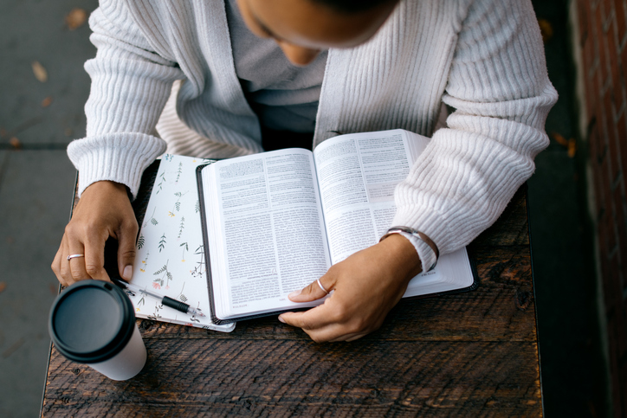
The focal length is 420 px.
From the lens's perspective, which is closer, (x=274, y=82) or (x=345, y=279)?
(x=345, y=279)

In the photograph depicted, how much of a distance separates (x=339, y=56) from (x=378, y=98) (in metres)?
0.12

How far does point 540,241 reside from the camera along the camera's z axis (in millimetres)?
1605

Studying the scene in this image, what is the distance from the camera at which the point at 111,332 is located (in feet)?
1.82

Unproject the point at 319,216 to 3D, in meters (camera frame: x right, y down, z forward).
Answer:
(0.01, 0.01, 0.77)

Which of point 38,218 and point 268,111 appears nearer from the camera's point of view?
point 268,111

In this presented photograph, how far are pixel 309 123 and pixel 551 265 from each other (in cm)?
110

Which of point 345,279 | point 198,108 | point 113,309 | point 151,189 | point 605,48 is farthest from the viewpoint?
point 605,48

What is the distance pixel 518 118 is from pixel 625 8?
3.07ft

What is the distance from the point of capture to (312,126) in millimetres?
1136

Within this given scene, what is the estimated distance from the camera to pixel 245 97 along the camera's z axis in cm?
101

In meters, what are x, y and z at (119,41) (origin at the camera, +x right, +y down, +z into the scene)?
(-0.38, -0.33, 0.82)

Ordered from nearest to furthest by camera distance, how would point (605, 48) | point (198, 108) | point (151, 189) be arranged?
point (151, 189)
point (198, 108)
point (605, 48)

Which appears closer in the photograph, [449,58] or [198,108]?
[449,58]

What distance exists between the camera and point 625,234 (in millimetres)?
1261

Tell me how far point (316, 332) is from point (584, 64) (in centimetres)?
163

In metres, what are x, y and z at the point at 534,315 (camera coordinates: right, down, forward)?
(0.37, 0.18, 0.71)

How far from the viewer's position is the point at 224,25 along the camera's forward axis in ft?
2.59

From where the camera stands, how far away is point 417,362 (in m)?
0.69

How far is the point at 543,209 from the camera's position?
1.65m

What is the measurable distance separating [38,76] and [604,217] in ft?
7.67

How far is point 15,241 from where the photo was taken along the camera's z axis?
1.65 metres

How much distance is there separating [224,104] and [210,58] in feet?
0.56
